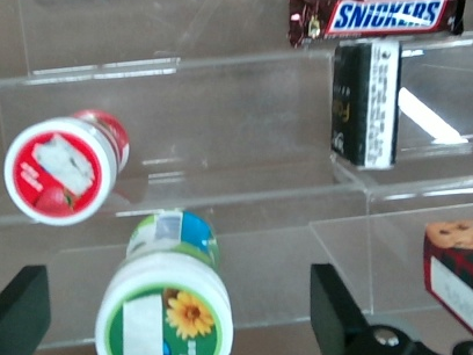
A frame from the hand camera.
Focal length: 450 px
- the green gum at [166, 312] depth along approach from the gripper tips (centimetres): 1.5
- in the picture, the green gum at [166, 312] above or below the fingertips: below
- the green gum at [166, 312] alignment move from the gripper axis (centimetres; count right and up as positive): -0.7, -2.6
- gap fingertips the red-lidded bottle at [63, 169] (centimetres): 10.1
